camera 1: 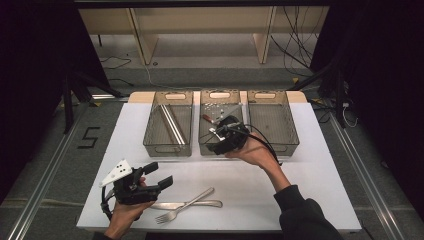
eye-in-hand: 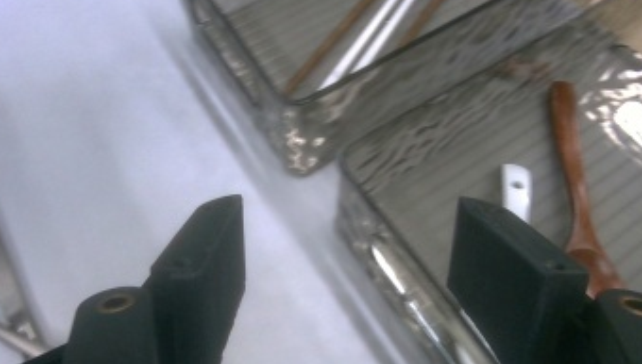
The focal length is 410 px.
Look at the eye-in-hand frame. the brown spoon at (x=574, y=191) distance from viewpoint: 24.3 cm
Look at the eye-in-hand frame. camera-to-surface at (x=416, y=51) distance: 20.9 cm
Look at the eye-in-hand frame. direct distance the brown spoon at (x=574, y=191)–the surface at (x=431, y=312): 13.6 cm
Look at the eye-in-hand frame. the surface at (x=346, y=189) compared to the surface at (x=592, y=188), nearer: the surface at (x=346, y=189)
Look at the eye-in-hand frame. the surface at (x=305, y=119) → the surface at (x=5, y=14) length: 27.6 cm
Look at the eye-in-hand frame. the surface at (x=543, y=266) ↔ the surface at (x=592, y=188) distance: 22.7 cm
